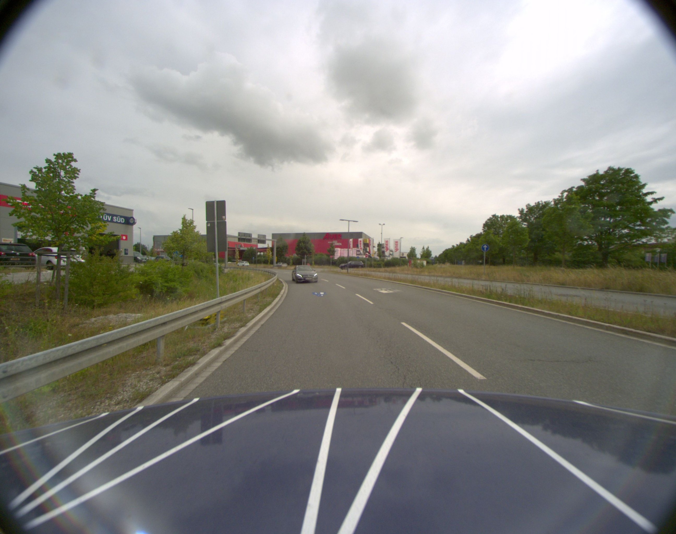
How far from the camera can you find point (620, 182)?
2445 centimetres

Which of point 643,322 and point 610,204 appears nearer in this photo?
point 643,322

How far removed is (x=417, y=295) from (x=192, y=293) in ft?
50.1

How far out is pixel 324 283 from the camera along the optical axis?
1991 cm

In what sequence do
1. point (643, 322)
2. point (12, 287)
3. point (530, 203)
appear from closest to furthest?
point (643, 322) → point (12, 287) → point (530, 203)

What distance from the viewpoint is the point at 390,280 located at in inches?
762

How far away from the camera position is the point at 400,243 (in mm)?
58208

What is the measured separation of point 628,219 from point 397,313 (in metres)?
31.1

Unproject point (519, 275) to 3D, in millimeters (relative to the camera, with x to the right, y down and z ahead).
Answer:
(13724, 422, 18123)

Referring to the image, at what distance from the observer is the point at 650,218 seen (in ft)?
76.9

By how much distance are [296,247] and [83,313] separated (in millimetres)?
63466

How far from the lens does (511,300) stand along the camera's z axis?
9.77 m

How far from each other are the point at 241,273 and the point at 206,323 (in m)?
38.2

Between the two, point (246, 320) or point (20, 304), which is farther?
point (20, 304)

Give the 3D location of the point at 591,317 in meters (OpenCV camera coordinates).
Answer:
(6.51, 1.24, 6.13)

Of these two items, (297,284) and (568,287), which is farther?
(297,284)

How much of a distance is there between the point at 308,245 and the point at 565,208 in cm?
5646

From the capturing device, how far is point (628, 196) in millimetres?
23745

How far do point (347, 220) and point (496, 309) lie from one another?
24.0m

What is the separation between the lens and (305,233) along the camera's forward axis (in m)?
71.7

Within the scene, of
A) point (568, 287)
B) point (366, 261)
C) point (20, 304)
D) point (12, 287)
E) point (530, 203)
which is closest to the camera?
point (12, 287)

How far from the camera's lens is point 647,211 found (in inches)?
922

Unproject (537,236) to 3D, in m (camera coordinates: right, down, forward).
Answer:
(32.53, -5.38, 38.91)
